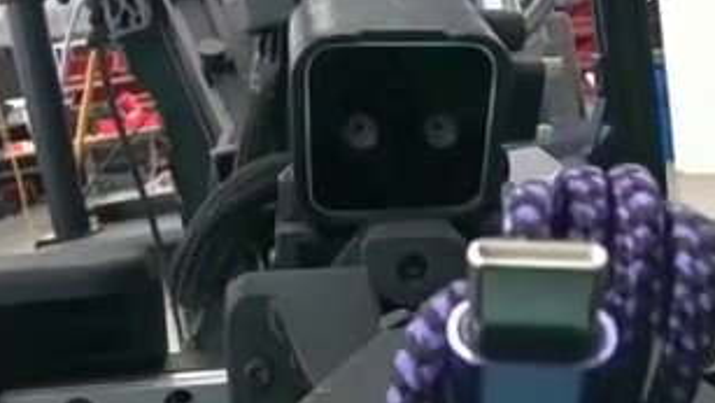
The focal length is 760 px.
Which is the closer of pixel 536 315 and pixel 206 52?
pixel 536 315

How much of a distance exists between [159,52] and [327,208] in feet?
0.892

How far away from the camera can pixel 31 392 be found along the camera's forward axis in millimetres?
151

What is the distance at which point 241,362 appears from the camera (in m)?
0.142

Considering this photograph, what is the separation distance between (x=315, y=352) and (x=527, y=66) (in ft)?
0.284

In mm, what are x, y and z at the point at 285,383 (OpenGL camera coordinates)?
(-13, -34, -142)

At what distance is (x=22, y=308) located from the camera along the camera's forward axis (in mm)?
151

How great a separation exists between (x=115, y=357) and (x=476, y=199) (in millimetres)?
85

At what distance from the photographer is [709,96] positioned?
12.345ft

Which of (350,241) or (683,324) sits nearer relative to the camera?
(683,324)

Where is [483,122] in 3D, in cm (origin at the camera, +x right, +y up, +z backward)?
(2.9, 1.8, -16.8)

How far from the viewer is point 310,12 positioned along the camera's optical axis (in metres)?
0.180

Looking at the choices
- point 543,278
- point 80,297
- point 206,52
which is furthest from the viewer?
point 206,52

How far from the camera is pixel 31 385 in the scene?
15.2cm

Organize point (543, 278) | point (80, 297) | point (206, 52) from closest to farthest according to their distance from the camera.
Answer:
1. point (543, 278)
2. point (80, 297)
3. point (206, 52)

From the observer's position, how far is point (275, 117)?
0.221 metres

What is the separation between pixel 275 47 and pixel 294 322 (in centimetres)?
10.4

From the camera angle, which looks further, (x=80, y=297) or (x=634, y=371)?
(x=80, y=297)

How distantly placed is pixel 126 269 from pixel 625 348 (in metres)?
0.117

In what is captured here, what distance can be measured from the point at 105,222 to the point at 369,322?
1.068 m

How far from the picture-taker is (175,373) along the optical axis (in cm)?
16.1

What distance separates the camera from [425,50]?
0.164 metres

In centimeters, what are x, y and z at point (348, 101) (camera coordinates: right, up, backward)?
(-0.2, 2.2, -16.7)
